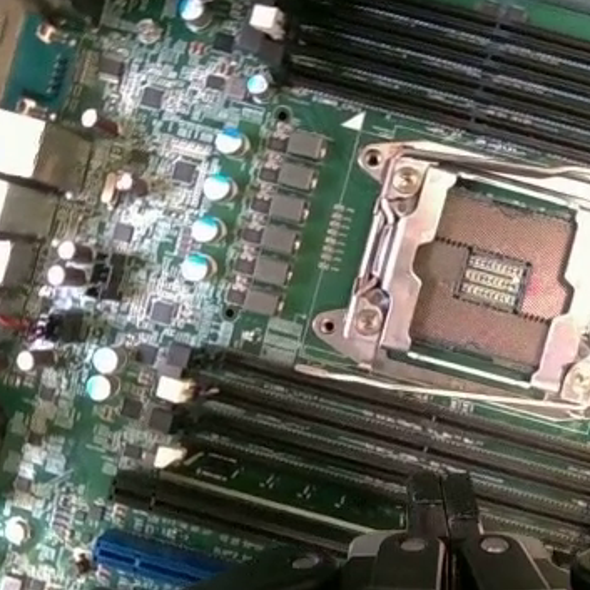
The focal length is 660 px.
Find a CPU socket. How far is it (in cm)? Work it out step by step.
Position in the image: (485, 283)
Endpoints: (463, 390), (507, 162)
Size in the image = √((507 − 463)² + (390 − 162)²) = 232 px
Real size ≈ 7.4 cm
Distance from the camera = focal length × real size / size in the image = 660 × 7.4 / 232 = 21.1 cm
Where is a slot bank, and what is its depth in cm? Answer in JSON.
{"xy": [410, 437], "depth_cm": 20.9}
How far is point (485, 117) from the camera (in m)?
0.207
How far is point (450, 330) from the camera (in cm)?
20.9
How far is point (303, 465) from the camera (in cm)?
21.0
